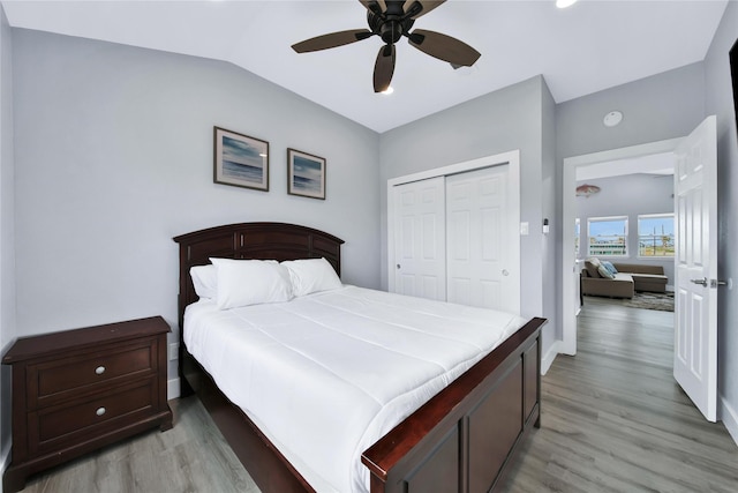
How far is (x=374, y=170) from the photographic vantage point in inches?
164

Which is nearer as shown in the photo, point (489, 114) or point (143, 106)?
point (143, 106)

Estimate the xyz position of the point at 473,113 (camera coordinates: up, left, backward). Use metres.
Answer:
(1.49, -1.18, -3.16)

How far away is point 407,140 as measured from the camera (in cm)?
385

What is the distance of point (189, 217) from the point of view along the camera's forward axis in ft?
7.91

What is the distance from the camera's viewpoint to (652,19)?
6.80 ft

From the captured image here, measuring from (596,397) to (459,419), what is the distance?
212cm

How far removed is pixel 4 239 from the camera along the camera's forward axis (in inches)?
61.6

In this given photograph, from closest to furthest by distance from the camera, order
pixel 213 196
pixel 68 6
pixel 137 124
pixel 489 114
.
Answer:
1. pixel 68 6
2. pixel 137 124
3. pixel 213 196
4. pixel 489 114

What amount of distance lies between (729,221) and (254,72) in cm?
411

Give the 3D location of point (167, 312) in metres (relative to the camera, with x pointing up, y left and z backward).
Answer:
(-0.54, 1.64, -2.29)

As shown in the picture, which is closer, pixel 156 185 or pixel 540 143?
pixel 156 185

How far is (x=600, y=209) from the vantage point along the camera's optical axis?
26.3ft

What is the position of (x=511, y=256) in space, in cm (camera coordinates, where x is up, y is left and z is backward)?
(-11, -147, -289)

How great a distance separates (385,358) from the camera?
1.21 meters

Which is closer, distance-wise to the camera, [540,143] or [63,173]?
[63,173]

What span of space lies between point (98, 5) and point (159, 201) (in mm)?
1253

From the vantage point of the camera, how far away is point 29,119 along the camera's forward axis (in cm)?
178

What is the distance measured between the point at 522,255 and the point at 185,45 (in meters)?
3.53

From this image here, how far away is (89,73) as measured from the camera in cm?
197

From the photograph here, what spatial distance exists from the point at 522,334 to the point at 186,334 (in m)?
2.37

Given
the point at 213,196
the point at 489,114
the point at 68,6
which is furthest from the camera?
the point at 489,114

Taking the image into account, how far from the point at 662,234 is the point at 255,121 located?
979 cm
